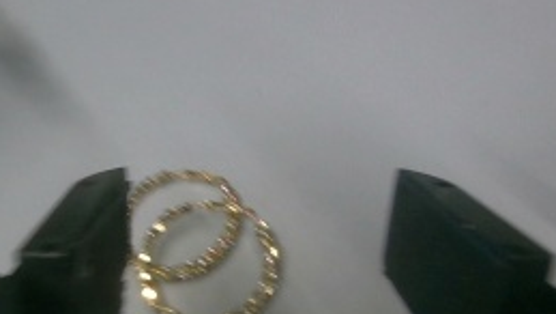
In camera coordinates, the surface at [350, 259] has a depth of 146mm.
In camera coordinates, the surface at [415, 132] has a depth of 176mm.
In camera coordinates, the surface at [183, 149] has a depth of 177mm.
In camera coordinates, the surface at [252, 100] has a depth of 191mm.
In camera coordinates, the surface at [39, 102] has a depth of 199mm.
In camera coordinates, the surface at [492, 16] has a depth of 211mm.
